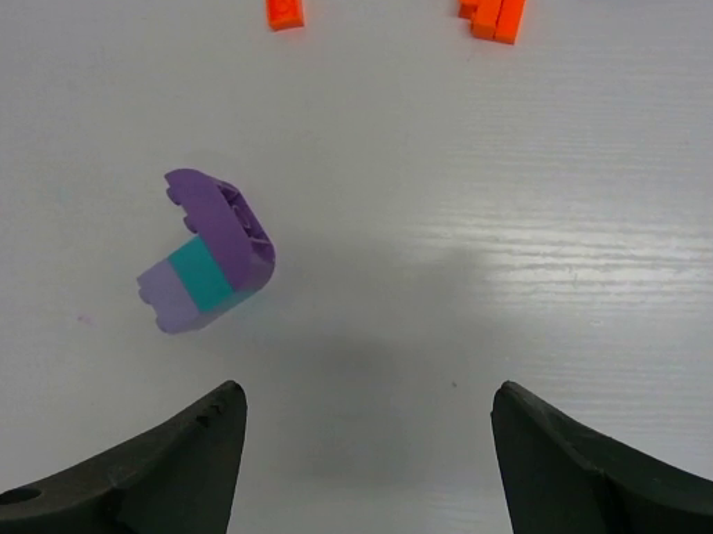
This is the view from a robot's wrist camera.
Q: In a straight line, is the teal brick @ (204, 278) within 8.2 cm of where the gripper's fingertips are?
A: no
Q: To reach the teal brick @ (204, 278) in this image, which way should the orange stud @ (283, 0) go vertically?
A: down
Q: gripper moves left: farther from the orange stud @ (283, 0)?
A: no
